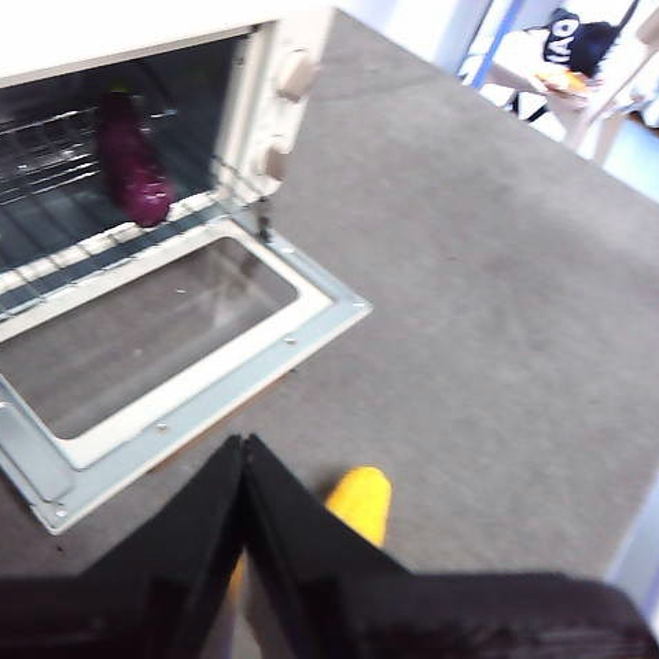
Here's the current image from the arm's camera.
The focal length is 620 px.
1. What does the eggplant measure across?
0.042 metres.
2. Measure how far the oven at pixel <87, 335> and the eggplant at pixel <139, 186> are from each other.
0.120 metres.
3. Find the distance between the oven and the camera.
0.476 metres.
